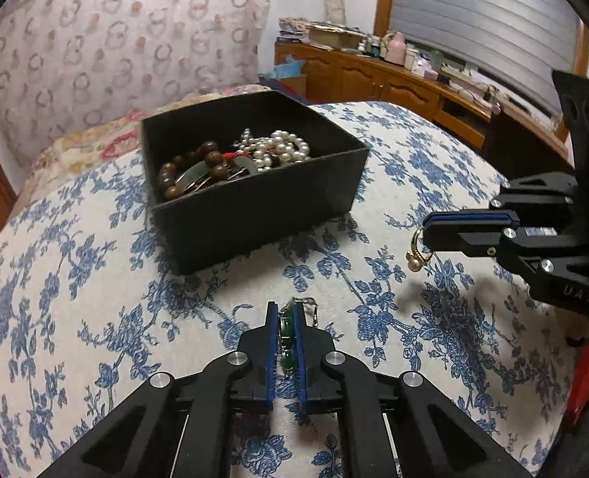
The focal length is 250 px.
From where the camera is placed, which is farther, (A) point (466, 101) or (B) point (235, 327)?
(A) point (466, 101)

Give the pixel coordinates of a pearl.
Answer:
(418,252)

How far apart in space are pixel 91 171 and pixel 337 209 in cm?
26.3

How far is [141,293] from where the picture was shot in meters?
0.128

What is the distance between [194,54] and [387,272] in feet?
6.773

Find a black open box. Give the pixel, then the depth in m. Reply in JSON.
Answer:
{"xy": [262, 211], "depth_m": 0.133}

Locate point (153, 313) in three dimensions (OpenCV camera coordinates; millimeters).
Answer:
(-80, 42, 121)

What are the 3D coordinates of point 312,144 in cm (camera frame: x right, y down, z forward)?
(1.5, -7.6, 19.0)

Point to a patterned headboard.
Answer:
[124,53]

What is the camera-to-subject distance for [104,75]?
1.071 meters

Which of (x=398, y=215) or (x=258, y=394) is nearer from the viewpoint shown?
(x=258, y=394)

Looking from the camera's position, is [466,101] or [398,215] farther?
[466,101]

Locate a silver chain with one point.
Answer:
(287, 337)

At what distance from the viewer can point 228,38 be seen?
1.431 m

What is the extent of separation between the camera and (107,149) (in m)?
0.770

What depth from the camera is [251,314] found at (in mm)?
129

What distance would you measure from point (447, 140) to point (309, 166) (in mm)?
331

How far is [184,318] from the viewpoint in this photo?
0.122 m

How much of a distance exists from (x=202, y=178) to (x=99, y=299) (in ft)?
0.402

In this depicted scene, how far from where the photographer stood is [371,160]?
0.240 metres

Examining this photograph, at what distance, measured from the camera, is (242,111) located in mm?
202
